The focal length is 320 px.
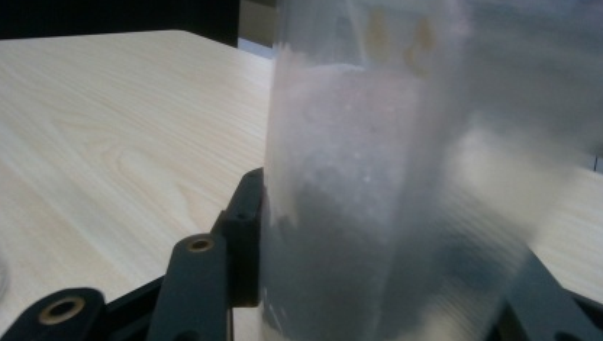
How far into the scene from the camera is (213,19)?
3.802ft

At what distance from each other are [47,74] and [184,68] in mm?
161

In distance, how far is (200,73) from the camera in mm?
451

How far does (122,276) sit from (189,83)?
30.5cm

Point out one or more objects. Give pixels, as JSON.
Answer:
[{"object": "bag", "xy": [358, 176]}]

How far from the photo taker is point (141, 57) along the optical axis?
0.47 m

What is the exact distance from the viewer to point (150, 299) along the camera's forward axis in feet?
0.21

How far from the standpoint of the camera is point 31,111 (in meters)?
0.30

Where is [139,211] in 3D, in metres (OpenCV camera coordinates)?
(-0.109, 0.027, 0.211)

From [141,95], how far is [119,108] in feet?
0.13

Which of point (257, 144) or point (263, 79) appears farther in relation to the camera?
point (263, 79)

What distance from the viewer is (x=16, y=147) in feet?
0.82

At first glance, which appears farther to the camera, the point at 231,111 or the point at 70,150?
the point at 231,111

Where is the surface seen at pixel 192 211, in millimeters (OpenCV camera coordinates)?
(-76, 28, 218)

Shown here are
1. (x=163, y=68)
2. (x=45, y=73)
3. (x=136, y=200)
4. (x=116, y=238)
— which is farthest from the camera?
(x=163, y=68)

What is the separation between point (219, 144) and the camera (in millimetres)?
297

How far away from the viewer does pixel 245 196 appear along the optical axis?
0.09 metres

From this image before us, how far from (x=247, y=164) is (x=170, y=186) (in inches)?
2.62
